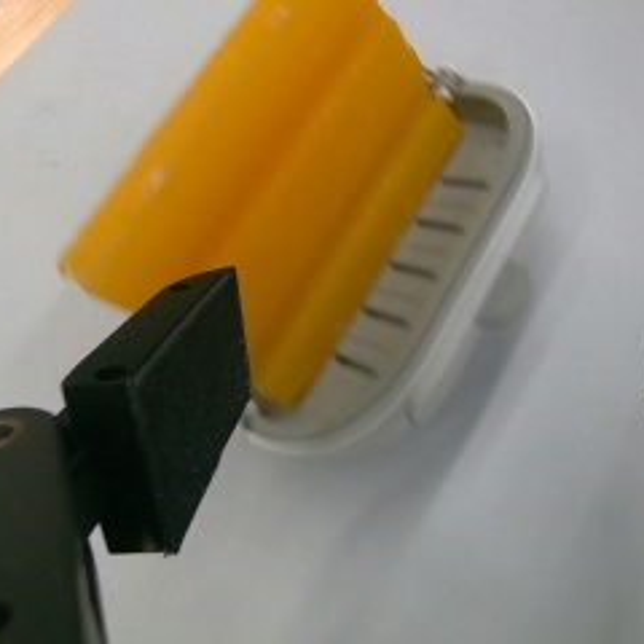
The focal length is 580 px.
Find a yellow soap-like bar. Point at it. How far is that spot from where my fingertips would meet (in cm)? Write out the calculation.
Where the fingertips would meet: at (462, 332), depth ≈ 11.2 cm
Yellow soap-like bar: at (275, 186), depth ≈ 16.1 cm
Ahead = object depth - fingertip depth = 16.1 - 11.2 = 4.9 cm
Right of the fingertips ≈ -4.7 cm
Down from the fingertips ≈ -3.9 cm
Straight-line distance = √(ahead² + right² + down²) = √(4.9² + (-4.7)² + (-3.9)²) = 7.8 cm
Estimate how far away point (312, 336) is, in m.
0.172
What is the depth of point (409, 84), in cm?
17.8
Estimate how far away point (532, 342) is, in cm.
21.0
